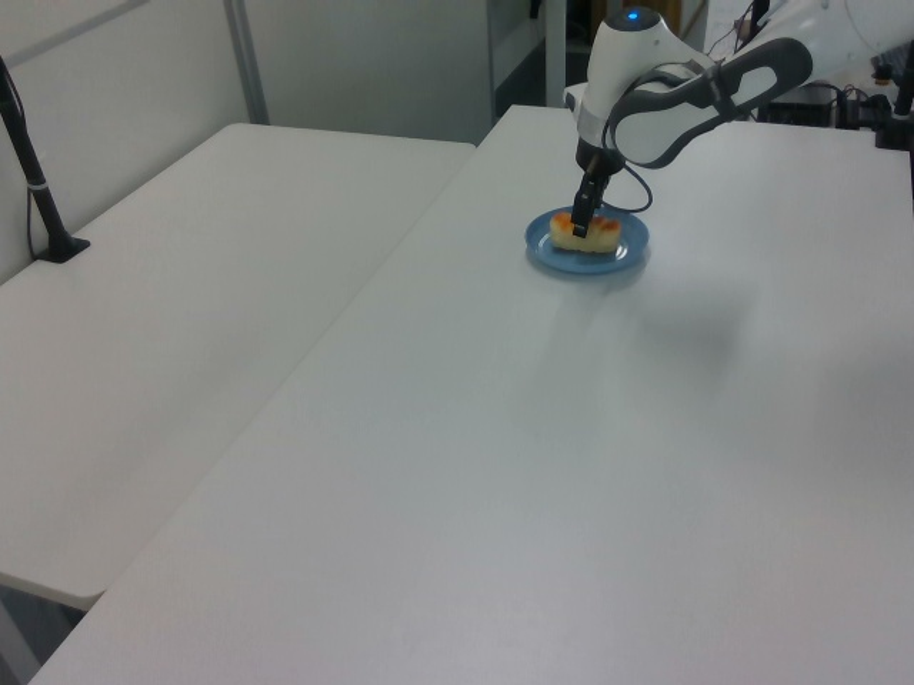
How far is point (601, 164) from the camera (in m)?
1.25
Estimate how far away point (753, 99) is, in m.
0.98
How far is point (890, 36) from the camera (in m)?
0.90
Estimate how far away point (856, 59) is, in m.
0.94
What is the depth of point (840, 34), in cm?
92.1
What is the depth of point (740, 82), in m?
0.97
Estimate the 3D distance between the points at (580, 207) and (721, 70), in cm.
34.1
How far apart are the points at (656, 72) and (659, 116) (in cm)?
9.6
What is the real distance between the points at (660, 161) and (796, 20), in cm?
22.2
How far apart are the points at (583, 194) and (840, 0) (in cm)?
44.4
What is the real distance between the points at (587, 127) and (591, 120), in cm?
1.6
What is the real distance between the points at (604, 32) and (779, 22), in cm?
23.2
